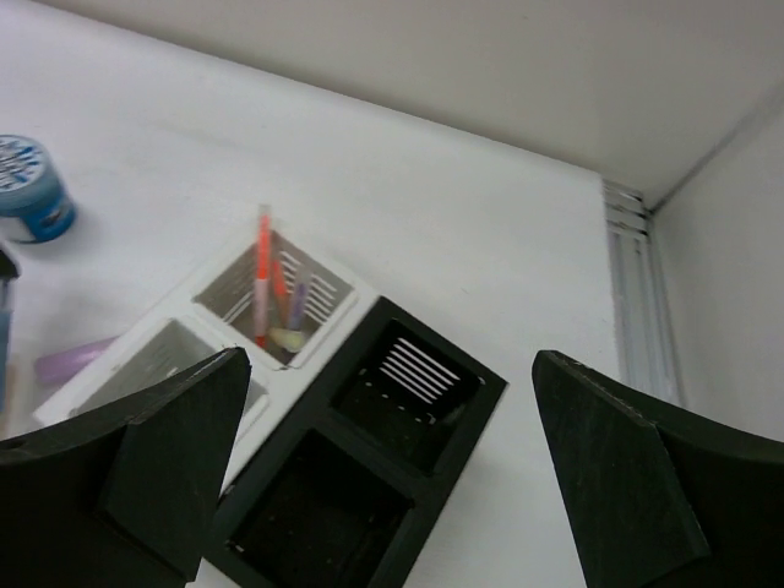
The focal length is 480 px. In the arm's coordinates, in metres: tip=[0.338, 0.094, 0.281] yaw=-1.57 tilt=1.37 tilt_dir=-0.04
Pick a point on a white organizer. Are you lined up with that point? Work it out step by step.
White organizer: pixel (202, 319)
Spot straight below the gripper: (314, 480)
Offset right in the image ≈ -0.084 m
Offset up in the image ≈ 0.076 m
Image right, in the arm's axes = (cos(yaw), sin(yaw)) = (cos(-1.57), sin(-1.57)) = (0.001, -1.000)
Image up, in the arm's axes = (-sin(yaw), cos(yaw)) = (1.000, 0.001)
Move = offset right · image right + offset up · image up = -0.084 · (0.001, -1.000) + 0.076 · (1.000, 0.001) = (0.076, 0.084) m
Target = tip + move = (0.338, 0.094) + (0.076, 0.084) = (0.414, 0.178) m
Length of the move = √(0.076² + 0.084²) = 0.113 m
Lined up (within 0.02 m)? 0.113 ≥ 0.02, so no
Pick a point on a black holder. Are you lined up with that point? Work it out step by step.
Black holder: pixel (333, 507)
Spot straight below the gripper: (314, 480)
Offset right in the image ≈ 0.017 m
Offset up in the image ≈ -0.019 m
Image right, in the arm's axes = (cos(yaw), sin(yaw)) = (cos(-1.57), sin(-1.57)) = (0.001, -1.000)
Image up, in the arm's axes = (-sin(yaw), cos(yaw)) = (1.000, 0.001)
Move = offset right · image right + offset up · image up = 0.017 · (0.001, -1.000) + (-0.019) · (1.000, 0.001) = (-0.019, -0.017) m
Target = tip + move = (0.338, 0.094) + (-0.019, -0.017) = (0.319, 0.077) m
Length of the move = √((-0.019)² + (-0.017)²) = 0.025 m
Lined up (within 0.02 m)? 0.025 ≥ 0.02, so no
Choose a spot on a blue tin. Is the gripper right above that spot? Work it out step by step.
Blue tin: pixel (37, 207)
Spot straight below the gripper: (314, 480)
Offset right in the image ≈ -0.250 m
Offset up in the image ≈ 0.200 m
Image right, in the arm's axes = (cos(yaw), sin(yaw)) = (cos(-1.57), sin(-1.57)) = (0.001, -1.000)
Image up, in the arm's axes = (-sin(yaw), cos(yaw)) = (1.000, 0.001)
Move = offset right · image right + offset up · image up = -0.250 · (0.001, -1.000) + 0.200 · (1.000, 0.001) = (0.200, 0.250) m
Target = tip + move = (0.338, 0.094) + (0.200, 0.250) = (0.538, 0.344) m
Length of the move = √(0.200² + 0.250²) = 0.320 m
Lined up (within 0.02 m)? 0.320 ≥ 0.02, so no
